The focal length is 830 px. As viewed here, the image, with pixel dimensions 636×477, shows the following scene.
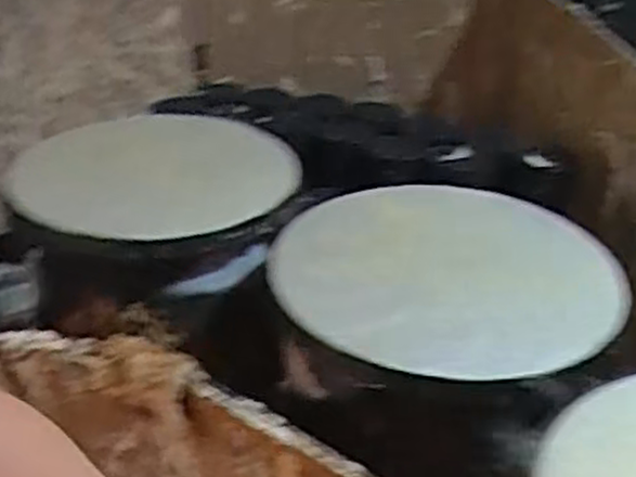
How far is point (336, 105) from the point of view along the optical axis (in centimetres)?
151.8

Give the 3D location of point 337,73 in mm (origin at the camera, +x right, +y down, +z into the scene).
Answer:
(45, -386, 1945)

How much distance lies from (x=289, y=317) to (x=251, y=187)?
1.116ft

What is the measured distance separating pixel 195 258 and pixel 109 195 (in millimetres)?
314

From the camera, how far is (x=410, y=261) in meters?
0.945

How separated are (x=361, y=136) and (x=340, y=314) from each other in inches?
22.67

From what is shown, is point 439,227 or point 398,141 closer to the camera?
point 439,227

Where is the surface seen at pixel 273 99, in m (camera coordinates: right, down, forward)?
(-0.080, -0.250, 1.492)

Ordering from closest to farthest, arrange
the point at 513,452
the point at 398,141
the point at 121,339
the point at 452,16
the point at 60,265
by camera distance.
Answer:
the point at 513,452, the point at 121,339, the point at 60,265, the point at 398,141, the point at 452,16

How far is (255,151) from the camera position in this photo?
1.205 meters

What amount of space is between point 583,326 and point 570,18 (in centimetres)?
91.5

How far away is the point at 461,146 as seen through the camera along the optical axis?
4.381ft

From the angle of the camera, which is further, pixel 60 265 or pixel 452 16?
pixel 452 16

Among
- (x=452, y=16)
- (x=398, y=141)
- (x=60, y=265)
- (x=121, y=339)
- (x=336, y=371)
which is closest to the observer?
(x=336, y=371)

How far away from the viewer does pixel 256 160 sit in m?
1.192

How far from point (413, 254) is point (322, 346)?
0.175 m

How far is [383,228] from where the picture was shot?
39.50 inches

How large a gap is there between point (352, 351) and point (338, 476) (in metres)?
0.121

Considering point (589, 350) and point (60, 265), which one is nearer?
point (589, 350)

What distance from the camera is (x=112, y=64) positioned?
1809 millimetres

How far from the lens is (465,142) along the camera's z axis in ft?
4.397

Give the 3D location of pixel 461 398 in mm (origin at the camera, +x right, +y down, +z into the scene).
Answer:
(139, 155, 813)

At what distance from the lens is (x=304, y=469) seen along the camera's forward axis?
0.833 metres
